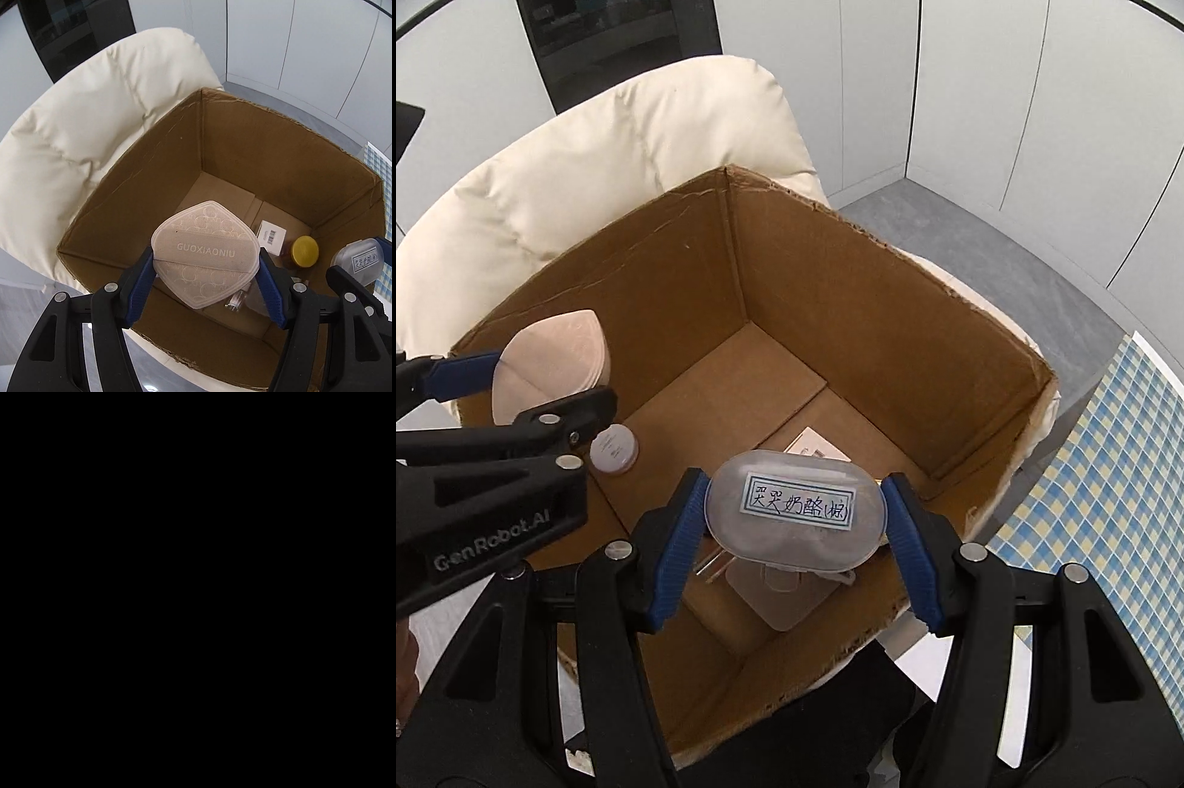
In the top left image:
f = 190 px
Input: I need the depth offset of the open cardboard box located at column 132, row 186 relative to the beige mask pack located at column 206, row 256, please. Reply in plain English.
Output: By about 12 centimeters.
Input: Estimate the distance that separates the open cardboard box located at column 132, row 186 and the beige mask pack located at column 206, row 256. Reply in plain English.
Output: roughly 15 centimeters
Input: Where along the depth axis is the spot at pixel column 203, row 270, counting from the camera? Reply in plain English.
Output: It's about 10 centimeters away.
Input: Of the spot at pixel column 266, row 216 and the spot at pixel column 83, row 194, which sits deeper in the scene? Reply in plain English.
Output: The spot at pixel column 266, row 216, I'd say.
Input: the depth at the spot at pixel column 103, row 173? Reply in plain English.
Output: Looks like 29 centimeters.
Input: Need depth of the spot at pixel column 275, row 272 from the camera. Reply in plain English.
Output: Close to 9 centimeters.
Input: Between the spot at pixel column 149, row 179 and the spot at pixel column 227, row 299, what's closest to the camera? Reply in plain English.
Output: That would be the spot at pixel column 149, row 179.
